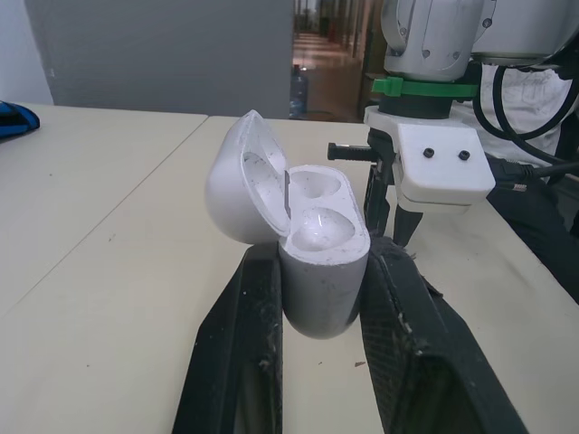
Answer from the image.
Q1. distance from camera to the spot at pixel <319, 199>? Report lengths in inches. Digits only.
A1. 3.8

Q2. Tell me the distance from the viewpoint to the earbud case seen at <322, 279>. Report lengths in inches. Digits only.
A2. 2.9

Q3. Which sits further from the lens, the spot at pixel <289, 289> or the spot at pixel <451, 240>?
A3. spot at pixel <451, 240>

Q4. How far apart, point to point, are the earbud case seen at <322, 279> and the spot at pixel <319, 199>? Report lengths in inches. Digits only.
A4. 1.1

